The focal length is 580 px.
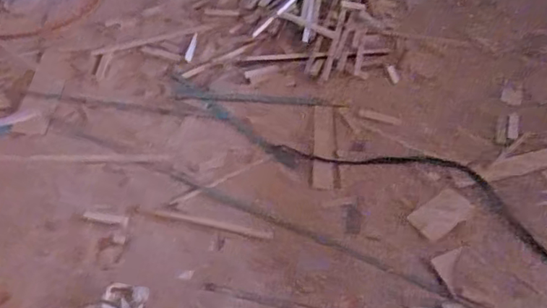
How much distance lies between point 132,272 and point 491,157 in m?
1.017

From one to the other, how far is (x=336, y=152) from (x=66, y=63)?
0.920m

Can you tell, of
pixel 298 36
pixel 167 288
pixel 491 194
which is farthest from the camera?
pixel 298 36

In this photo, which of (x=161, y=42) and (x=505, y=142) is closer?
(x=505, y=142)

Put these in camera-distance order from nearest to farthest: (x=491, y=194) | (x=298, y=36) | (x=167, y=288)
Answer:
(x=167, y=288)
(x=491, y=194)
(x=298, y=36)

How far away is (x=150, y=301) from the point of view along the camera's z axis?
4.616 feet

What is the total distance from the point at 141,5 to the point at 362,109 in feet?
2.748

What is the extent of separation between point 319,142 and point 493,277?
0.584 metres

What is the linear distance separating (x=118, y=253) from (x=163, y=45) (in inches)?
28.01

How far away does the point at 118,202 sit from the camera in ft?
5.189

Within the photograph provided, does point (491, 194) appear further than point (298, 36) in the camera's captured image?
No

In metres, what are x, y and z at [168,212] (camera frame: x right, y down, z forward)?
(-0.280, 0.156, 1.548)

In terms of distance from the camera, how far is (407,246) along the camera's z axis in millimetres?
1466

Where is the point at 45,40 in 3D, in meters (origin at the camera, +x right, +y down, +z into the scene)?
(-0.749, -0.375, 1.917)

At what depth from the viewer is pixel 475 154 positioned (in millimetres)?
1619

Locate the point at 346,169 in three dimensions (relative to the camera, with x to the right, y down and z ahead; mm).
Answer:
(203, 43, 1611)

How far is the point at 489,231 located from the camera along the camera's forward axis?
1.489 meters

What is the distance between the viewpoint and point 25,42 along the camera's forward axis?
1.880m

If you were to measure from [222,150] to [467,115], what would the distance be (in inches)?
28.58

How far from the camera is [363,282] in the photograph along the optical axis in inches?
55.29

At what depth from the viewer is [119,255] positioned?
1489mm

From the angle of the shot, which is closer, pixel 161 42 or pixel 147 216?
pixel 147 216

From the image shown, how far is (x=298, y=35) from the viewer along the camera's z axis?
72.64 inches
